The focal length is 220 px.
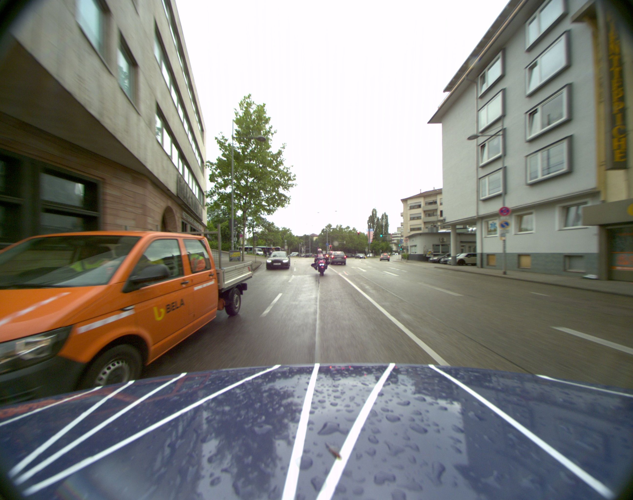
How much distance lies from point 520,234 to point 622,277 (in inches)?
223

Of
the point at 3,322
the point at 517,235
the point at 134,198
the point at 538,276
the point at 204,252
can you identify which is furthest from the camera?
the point at 517,235

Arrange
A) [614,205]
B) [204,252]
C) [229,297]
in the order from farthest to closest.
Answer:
[614,205] > [229,297] > [204,252]

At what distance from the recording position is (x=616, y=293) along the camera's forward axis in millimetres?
8070

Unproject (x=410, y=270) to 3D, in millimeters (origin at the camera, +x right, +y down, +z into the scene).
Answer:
(7013, 1386, 16726)

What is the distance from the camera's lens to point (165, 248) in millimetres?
3243

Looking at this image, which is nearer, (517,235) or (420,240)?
(517,235)

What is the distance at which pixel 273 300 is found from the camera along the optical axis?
7.62 m

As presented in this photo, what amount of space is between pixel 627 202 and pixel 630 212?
42cm

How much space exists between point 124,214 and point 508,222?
19.3m

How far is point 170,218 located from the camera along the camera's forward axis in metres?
12.5

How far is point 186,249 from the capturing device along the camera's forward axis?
12.3ft

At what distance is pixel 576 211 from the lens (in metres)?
11.9

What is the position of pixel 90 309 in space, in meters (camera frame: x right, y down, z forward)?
(-2.14, 0.54, 2.09)

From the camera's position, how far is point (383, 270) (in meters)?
17.2

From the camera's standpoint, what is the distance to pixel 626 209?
8.91 m

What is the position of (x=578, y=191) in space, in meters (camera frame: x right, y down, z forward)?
(13.00, -3.05, 11.06)

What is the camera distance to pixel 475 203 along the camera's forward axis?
18.6 meters

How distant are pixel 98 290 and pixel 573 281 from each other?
16.8 metres

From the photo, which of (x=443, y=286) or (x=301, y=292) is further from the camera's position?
(x=443, y=286)

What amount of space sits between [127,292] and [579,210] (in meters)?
18.7

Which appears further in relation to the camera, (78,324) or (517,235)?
(517,235)

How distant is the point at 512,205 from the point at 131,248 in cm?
1996
